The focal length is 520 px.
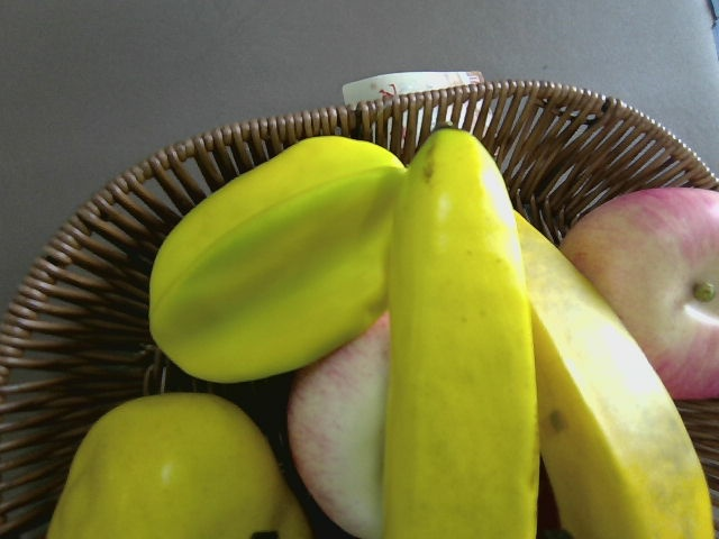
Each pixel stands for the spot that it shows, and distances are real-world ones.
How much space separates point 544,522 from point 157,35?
0.24 metres

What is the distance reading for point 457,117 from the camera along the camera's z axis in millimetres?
205

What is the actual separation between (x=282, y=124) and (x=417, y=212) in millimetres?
75

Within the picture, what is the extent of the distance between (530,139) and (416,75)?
0.06 meters

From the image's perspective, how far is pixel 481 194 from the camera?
0.14 m

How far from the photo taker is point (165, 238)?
0.19 m

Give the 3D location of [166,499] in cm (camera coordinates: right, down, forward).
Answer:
(-5.4, 6.4, 14.3)

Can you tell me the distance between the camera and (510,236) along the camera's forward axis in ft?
0.45

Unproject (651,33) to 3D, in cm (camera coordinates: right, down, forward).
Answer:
(15.2, -12.3, 27.1)

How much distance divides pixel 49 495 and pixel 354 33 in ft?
0.73

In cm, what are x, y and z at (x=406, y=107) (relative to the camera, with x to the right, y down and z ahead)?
(1.7, -6.1, 19.6)

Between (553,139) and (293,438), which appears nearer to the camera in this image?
(293,438)

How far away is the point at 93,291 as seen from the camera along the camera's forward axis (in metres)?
0.18

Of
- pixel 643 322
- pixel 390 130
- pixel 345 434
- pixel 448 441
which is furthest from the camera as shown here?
pixel 390 130

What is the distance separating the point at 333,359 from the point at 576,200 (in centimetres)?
14.7

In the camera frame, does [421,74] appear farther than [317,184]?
Yes

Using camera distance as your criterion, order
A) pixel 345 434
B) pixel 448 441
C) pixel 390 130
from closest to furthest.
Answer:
pixel 448 441 → pixel 345 434 → pixel 390 130

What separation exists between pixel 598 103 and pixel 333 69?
0.378 feet

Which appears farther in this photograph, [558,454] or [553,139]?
[553,139]

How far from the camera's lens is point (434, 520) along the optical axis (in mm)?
124

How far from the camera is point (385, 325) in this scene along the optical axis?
167mm

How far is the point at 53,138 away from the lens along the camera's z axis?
21.4 centimetres

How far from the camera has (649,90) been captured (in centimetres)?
27.0
